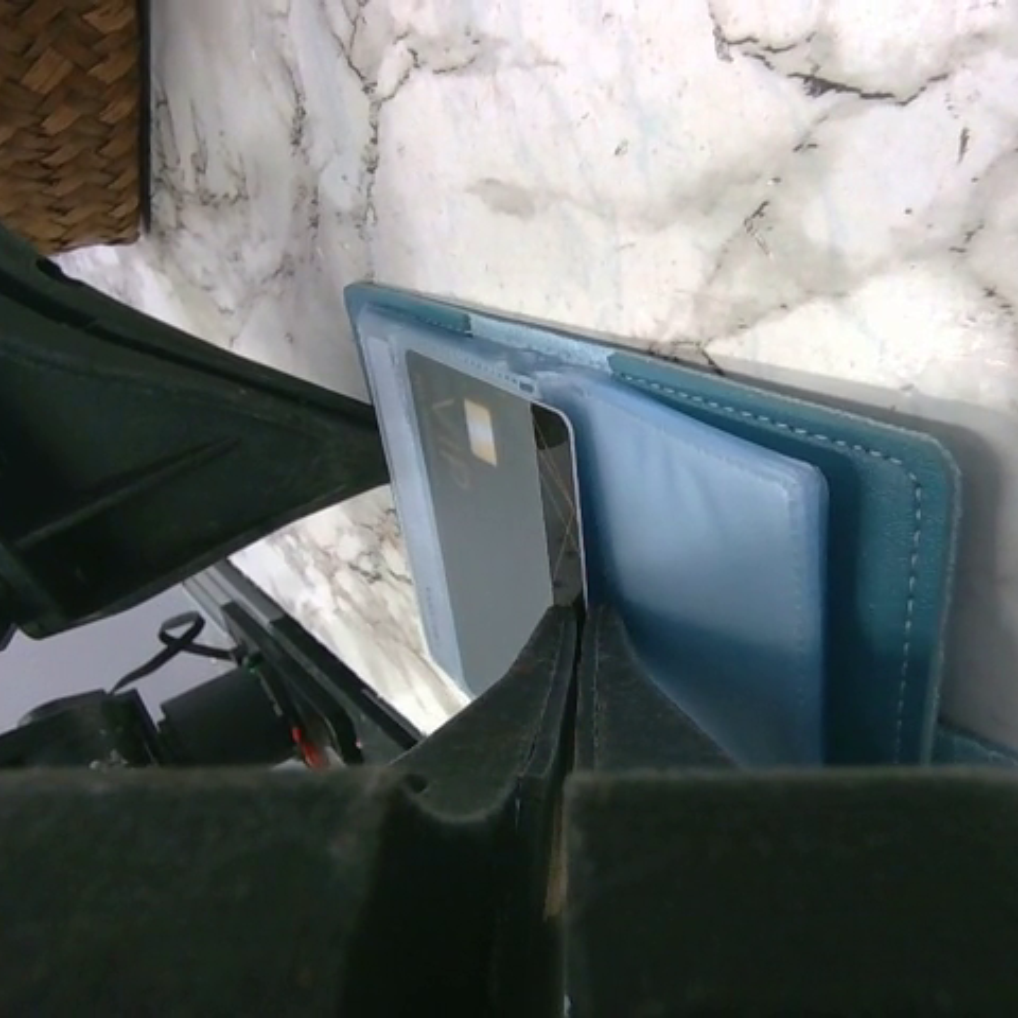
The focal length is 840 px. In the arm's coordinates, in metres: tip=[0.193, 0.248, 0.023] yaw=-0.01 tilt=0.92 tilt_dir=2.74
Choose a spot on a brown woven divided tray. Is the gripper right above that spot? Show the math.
Brown woven divided tray: at (37, 75)
Spot straight below the gripper: (635, 597)
Error right in the picture ~ -0.215 m
Error up in the picture ~ 0.079 m
Picture right, in the arm's axes = (cos(yaw), sin(yaw)) = (cos(-0.01), sin(-0.01)) = (1.000, -0.010)
Picture up, in the arm's axes = (-sin(yaw), cos(yaw)) = (0.010, 1.000)
Move = error right * picture right + error up * picture up = -0.215 * (1.000, -0.010) + 0.079 * (0.010, 1.000) = (-0.214, 0.081) m
Goal = tip + move = (0.193, 0.248) + (-0.214, 0.081) = (-0.021, 0.329) m
Length of the move = sqrt((-0.214)**2 + 0.081**2) = 0.229 m
Lined up (within 0.02 m)? 0.229 >= 0.02, so no
